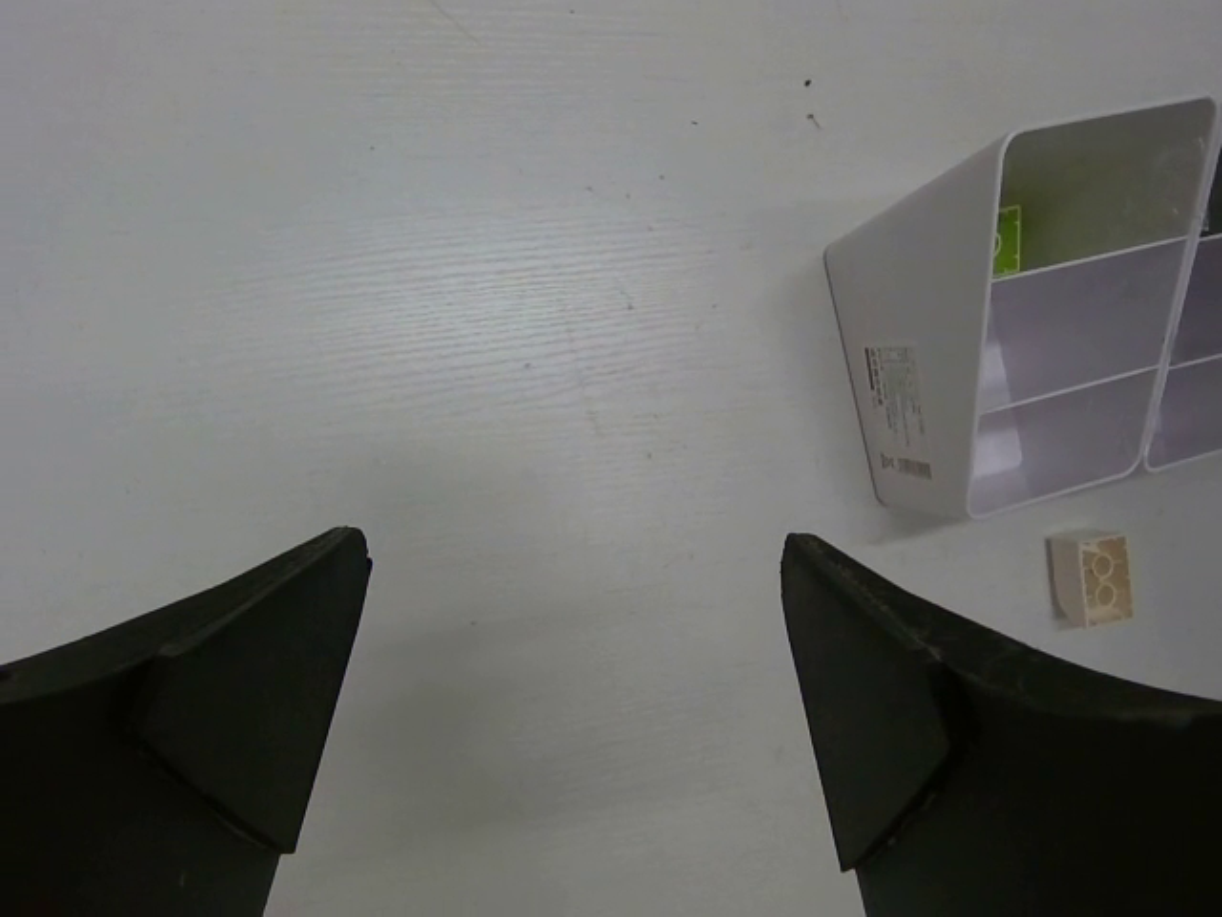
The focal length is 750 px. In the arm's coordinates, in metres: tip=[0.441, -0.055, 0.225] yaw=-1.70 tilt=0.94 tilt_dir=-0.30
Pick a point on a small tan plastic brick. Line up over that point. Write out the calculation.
Small tan plastic brick: pixel (1093, 583)
Where the gripper would land: (490, 518)
Offset right in the image ≈ 0.320 m
Offset up in the image ≈ -0.038 m
Image right, in the arm's axes = (cos(yaw), sin(yaw)) = (cos(-1.70), sin(-1.70)) = (-0.129, -0.992)
Image up, in the arm's axes = (-sin(yaw), cos(yaw)) = (0.992, -0.129)
Move = offset right × image right + offset up × image up = 0.320 × (-0.129, -0.992) + (-0.038) × (0.992, -0.129) = (-0.079, -0.313) m
Goal = tip + move = (0.441, -0.055) + (-0.079, -0.313) = (0.362, -0.368) m
Distance to move = √((-0.079)² + (-0.313)²) = 0.323 m
Lined up before moving (within 0.02 m)? 0.323 ≥ 0.02, so no
